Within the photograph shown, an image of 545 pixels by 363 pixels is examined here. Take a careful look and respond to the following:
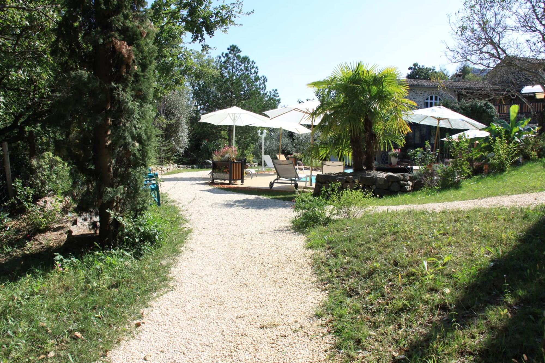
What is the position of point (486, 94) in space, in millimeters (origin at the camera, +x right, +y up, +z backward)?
(11296, 4628, -18688)

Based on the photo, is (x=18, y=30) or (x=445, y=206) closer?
(x=445, y=206)

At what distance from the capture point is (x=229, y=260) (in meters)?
4.61

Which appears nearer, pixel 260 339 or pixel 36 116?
pixel 260 339

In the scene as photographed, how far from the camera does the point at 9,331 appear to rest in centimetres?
292

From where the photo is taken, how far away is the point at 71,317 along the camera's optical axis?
323 centimetres

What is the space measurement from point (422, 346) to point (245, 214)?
5.13 metres

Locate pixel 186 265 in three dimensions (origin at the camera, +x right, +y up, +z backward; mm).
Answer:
(-1095, -1069, -4512)

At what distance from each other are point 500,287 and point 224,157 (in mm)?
10516

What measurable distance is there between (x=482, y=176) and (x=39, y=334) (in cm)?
1008

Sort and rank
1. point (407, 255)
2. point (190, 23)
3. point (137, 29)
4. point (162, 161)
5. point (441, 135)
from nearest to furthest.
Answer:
point (407, 255) → point (137, 29) → point (190, 23) → point (162, 161) → point (441, 135)

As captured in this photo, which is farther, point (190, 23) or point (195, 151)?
point (195, 151)

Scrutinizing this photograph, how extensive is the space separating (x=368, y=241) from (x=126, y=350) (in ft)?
9.14

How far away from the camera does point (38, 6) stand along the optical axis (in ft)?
19.9

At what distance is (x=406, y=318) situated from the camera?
2.71 metres

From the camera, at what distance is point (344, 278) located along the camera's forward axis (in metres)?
3.60

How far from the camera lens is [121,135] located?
4.93 meters

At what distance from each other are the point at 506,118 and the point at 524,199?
777 inches

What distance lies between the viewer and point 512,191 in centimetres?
672

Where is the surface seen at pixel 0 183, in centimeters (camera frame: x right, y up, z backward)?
(-620, -5, -805)

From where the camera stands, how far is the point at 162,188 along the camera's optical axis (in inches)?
426

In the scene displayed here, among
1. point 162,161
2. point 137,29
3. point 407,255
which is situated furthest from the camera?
point 162,161

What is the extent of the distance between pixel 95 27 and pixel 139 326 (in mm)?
4171
